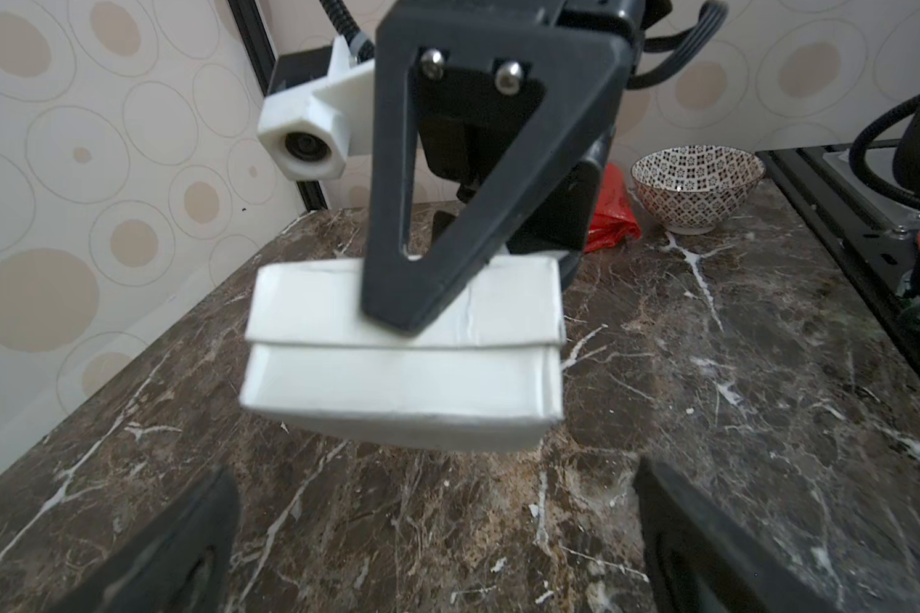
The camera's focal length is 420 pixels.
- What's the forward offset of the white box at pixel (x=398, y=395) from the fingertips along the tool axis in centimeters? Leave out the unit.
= 0.7
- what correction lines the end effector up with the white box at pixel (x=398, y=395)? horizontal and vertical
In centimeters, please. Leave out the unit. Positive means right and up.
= -0.8, 1.9
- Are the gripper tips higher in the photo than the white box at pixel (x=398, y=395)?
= no
